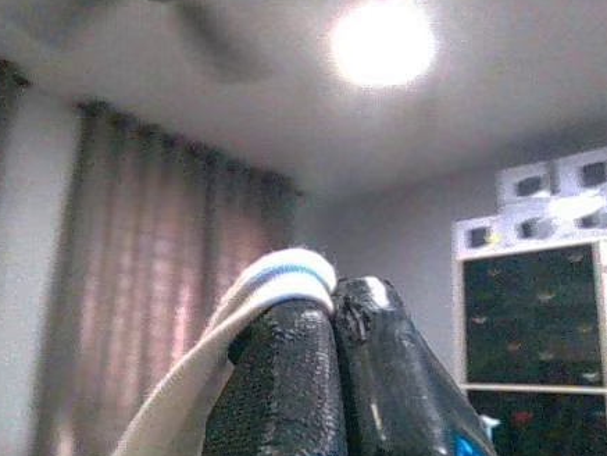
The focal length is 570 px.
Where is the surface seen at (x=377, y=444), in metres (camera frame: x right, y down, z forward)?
(0.008, 0.023, 0.060)

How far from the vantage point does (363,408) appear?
0.213ft

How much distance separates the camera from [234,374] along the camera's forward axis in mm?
71

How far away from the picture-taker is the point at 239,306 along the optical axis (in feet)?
0.290

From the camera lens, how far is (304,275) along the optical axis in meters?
0.093

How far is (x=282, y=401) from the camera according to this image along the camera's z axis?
0.201 ft

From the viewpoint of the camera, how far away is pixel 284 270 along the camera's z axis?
3.70 inches

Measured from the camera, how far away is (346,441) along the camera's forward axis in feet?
0.205

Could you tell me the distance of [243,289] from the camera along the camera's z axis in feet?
0.300

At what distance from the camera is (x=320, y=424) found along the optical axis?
6.0cm
